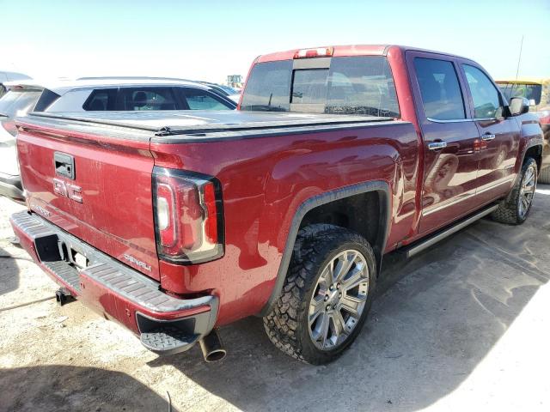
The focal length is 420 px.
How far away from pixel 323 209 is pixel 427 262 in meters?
2.01

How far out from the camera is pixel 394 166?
2.75m

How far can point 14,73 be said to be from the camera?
15.2 metres

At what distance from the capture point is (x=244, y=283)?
2018 millimetres

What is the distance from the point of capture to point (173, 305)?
5.88 ft

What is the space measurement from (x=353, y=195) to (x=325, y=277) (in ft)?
1.75

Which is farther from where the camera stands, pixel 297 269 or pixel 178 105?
pixel 178 105

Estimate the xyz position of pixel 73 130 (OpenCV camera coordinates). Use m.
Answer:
(-1.07, -0.40, 2.22)

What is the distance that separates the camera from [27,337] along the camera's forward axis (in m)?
2.91

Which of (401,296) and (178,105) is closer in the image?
(401,296)

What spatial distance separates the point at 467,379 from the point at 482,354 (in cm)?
32

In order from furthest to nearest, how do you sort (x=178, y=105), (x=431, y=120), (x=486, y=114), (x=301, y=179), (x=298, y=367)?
(x=178, y=105) → (x=486, y=114) → (x=431, y=120) → (x=298, y=367) → (x=301, y=179)

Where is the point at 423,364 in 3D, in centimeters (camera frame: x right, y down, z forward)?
(94, 100, 264)

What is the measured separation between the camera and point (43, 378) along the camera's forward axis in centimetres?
250

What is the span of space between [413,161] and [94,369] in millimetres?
2502

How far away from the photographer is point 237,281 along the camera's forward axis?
1.98m

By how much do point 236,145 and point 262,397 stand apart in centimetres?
145

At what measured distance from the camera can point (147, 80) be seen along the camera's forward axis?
625 centimetres

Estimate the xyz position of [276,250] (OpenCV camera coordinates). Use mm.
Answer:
(7, 224, 2109)

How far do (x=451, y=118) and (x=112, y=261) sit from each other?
2.84m

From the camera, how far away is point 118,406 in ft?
7.50

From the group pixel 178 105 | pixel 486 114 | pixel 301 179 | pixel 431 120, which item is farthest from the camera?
pixel 178 105

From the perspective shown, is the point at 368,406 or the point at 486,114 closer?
the point at 368,406
